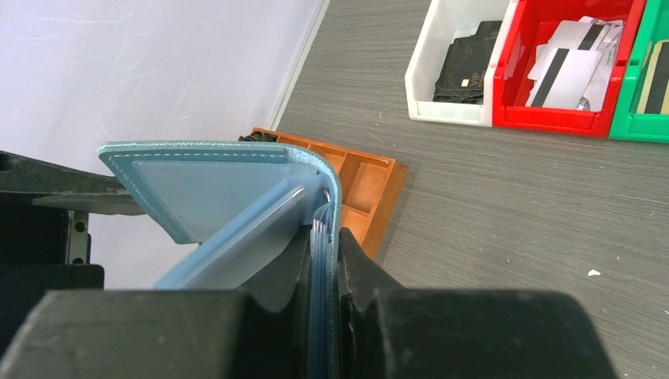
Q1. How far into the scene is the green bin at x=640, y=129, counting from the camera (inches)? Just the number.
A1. 13.5

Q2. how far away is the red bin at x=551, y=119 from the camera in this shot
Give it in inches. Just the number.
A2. 15.3

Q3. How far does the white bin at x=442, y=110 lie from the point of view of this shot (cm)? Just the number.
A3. 47.5

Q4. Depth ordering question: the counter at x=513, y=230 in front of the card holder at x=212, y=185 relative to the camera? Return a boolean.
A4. false

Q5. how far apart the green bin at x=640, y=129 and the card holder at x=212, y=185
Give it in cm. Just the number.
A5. 42.4

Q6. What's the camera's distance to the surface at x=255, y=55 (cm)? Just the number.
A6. 75.4

